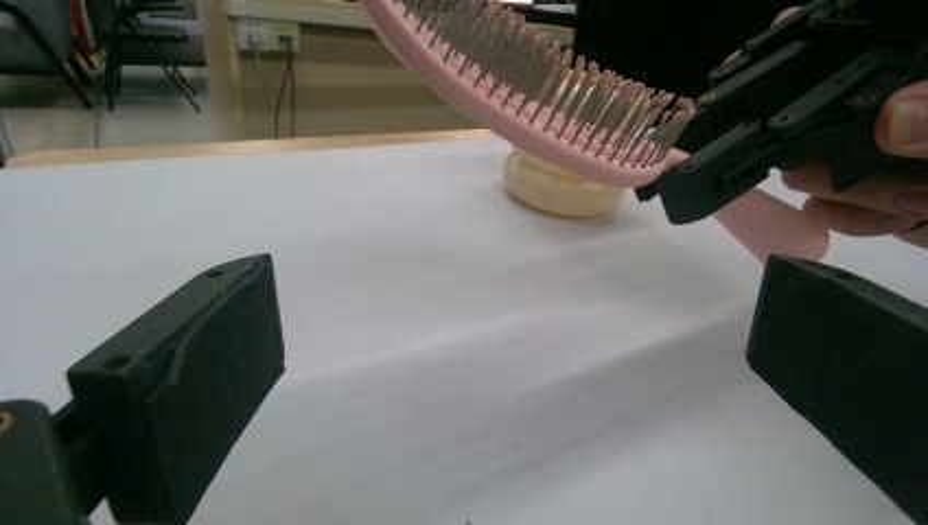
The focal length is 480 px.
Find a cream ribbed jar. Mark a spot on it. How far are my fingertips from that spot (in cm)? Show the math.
Where the fingertips would meet: at (506, 271), depth ≈ 11.2 cm
Cream ribbed jar: at (559, 187), depth ≈ 36.4 cm
Ahead = object depth − fingertip depth = 36.4 − 11.2 = 25.2 cm
Right of the fingertips ≈ 6.3 cm
Down from the fingertips ≈ -6.0 cm
Distance = √(ahead² + right² + down²) = √(25.2² + 6.3² + (-6.0)²) = 26.7 cm
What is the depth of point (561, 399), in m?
0.205
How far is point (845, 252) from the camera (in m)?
0.397
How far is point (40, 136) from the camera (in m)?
2.239
